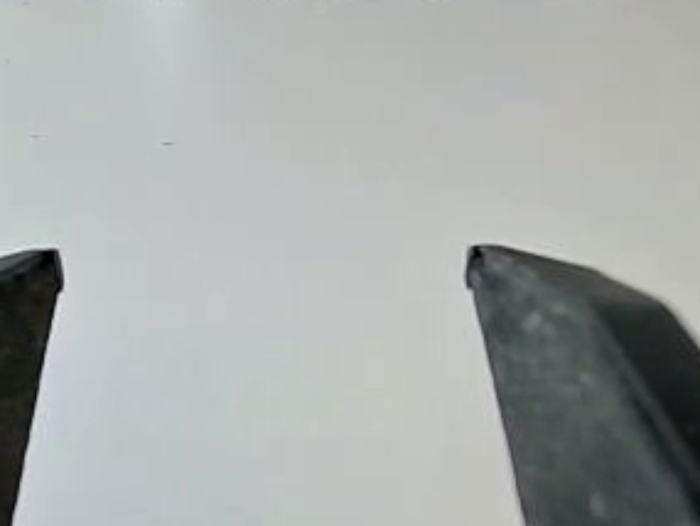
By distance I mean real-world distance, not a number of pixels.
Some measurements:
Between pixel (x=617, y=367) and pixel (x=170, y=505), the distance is 12.6 centimeters.
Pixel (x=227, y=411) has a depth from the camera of 18.9 centimeters.
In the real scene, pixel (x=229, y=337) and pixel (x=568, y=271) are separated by 13.9 centimeters, point to point.
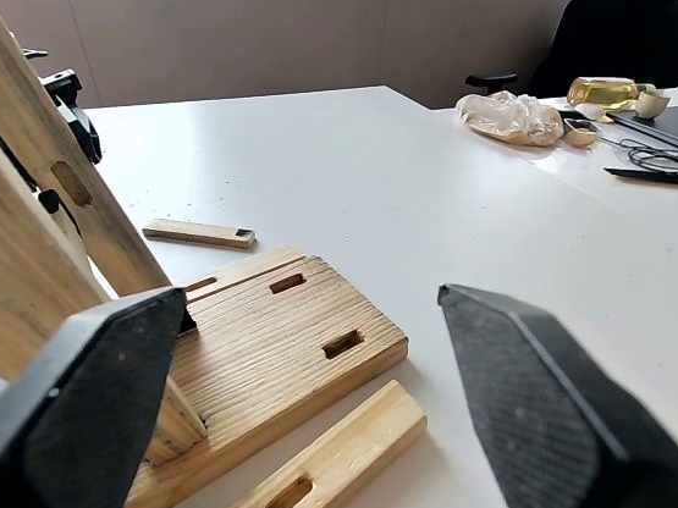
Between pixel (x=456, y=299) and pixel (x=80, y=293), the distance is 11.3 centimeters.
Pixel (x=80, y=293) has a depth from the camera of 11.4 centimeters.
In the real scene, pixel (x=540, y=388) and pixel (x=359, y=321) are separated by 23.6 centimeters, point to point.
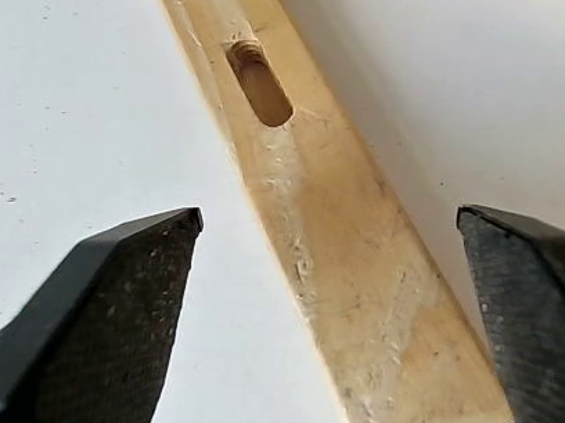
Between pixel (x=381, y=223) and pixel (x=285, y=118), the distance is 4.4 centimeters.
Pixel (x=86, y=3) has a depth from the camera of 18.4 centimeters.
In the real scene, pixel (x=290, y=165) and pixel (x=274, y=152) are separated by 0.6 centimeters, point to point.
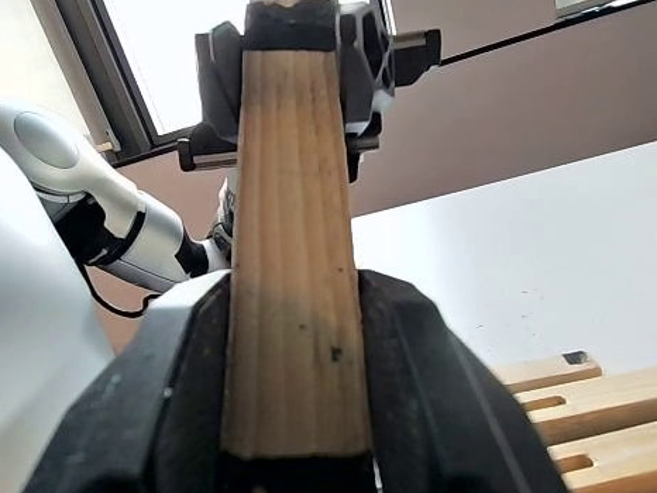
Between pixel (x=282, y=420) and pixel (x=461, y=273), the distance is 50.5 centimeters.
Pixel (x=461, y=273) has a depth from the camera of 55.6 centimeters.
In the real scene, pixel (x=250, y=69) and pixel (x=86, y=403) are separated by 10.1 centimeters, point to point.
